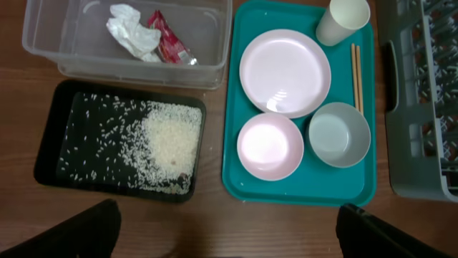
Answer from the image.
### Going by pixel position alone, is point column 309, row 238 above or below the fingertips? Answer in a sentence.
In the photo, point column 309, row 238 is below the fingertips.

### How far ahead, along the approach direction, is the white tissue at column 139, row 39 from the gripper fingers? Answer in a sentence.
Along where the gripper points, the separation between its tips and the white tissue at column 139, row 39 is 38.8 cm.

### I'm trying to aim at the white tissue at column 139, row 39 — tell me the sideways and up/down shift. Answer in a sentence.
To aim the arm at the white tissue at column 139, row 39, jog it 16.9 cm to the left and 3.4 cm up.

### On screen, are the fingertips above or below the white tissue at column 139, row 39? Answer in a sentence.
In the image, the fingertips are below the white tissue at column 139, row 39.

